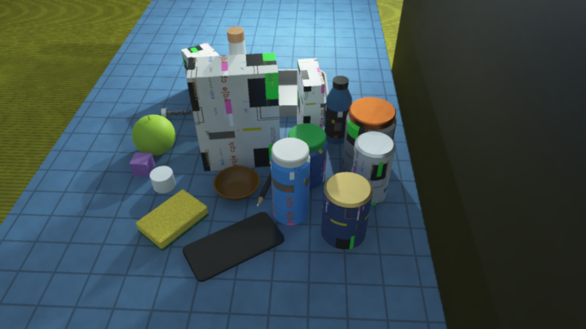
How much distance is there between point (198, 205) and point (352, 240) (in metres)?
0.266

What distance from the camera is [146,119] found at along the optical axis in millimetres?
851

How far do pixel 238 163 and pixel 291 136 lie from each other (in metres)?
0.140

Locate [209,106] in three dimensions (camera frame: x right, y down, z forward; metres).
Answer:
(-0.141, -0.098, 0.752)

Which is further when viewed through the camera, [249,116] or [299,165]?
[249,116]

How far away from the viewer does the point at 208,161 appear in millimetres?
836

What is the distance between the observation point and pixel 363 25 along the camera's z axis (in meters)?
1.301

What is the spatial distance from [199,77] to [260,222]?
0.258m

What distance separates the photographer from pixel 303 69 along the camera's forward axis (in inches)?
31.40

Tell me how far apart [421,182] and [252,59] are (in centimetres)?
107.9

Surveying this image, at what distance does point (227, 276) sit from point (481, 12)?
90.1 centimetres

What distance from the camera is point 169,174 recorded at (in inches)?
31.60

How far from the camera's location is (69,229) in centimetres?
75.1

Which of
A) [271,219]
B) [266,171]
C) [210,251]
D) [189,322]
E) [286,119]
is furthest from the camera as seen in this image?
[286,119]

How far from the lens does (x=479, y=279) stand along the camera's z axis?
3.514ft

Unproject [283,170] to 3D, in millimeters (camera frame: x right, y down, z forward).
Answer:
(-14, 8, 665)

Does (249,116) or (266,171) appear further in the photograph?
(266,171)

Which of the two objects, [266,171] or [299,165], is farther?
[266,171]

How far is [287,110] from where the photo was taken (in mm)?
968

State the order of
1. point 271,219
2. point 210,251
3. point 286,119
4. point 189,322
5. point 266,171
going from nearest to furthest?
point 189,322, point 210,251, point 271,219, point 266,171, point 286,119

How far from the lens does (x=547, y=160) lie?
2.571ft

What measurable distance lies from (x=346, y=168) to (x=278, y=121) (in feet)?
0.534

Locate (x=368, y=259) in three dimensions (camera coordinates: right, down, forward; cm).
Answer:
(12.0, 15.1, 70.5)
